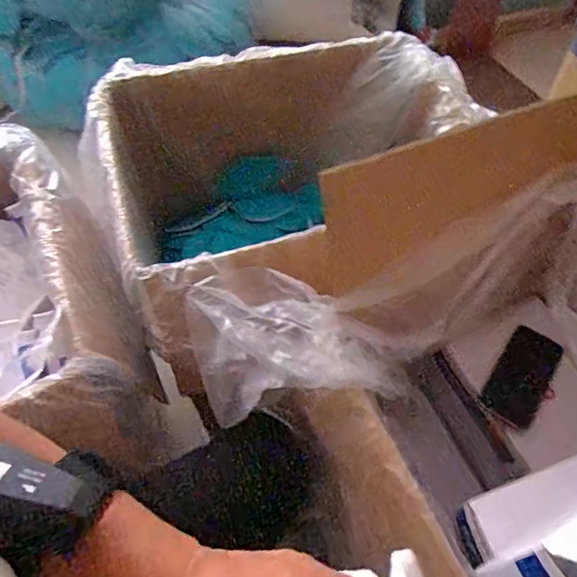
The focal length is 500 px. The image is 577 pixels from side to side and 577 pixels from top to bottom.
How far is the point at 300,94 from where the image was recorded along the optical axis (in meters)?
0.91

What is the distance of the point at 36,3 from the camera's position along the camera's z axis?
1288mm

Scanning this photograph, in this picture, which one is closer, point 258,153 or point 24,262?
point 24,262

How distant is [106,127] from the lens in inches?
30.40

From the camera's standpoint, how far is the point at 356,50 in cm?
89.8

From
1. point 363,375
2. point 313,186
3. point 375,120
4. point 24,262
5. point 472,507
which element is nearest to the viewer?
point 472,507

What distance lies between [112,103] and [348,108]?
43.3cm

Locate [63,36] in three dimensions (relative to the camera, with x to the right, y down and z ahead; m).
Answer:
(-0.633, -0.715, 1.419)

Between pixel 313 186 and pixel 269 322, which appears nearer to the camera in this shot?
pixel 269 322

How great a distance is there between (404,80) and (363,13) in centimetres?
147.7

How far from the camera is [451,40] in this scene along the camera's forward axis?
115.0 centimetres

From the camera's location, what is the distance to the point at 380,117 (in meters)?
0.95

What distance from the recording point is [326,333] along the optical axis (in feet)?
1.79

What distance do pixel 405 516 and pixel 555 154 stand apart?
391 mm

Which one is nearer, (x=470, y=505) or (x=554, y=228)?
(x=470, y=505)

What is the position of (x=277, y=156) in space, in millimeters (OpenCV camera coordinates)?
(-20, -271, 1013)

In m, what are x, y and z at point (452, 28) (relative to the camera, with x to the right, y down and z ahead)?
(0.394, -0.623, 1.116)

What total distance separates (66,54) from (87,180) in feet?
2.77

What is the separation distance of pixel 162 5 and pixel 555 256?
1443 mm

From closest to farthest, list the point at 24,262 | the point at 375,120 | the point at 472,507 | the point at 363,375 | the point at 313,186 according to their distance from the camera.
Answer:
the point at 472,507
the point at 363,375
the point at 24,262
the point at 375,120
the point at 313,186

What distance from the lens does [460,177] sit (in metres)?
0.52

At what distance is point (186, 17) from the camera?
4.967 ft

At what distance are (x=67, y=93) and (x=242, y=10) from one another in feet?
2.04
